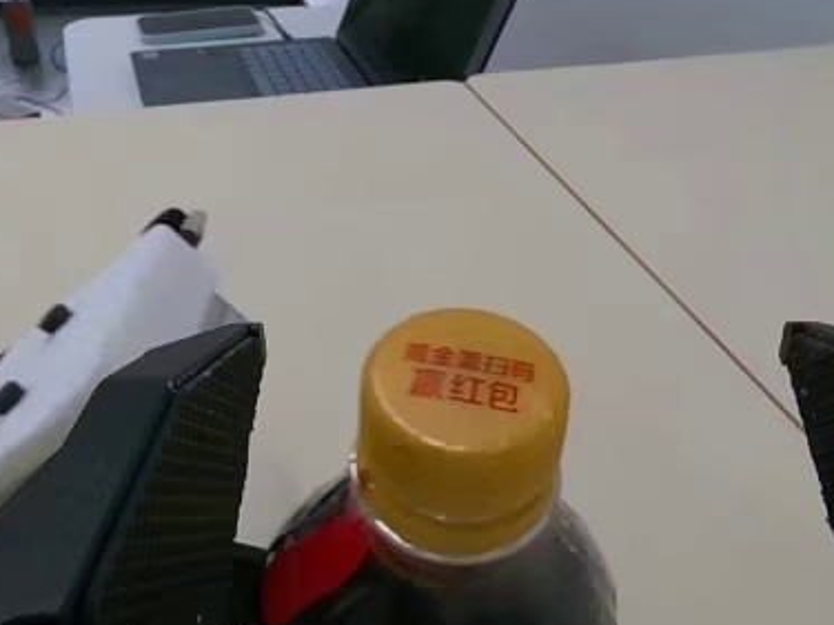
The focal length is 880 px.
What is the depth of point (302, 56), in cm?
100.9
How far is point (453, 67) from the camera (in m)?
0.874
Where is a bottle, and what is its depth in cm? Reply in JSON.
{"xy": [438, 621], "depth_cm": 12.6}
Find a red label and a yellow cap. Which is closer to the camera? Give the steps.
Red label: at (309, 568), depth ≈ 13.4 cm
Yellow cap: at (462, 384), depth ≈ 11.0 cm
Comparison: 11.0 < 13.4
Closer to the camera: yellow cap
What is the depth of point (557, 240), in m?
0.439
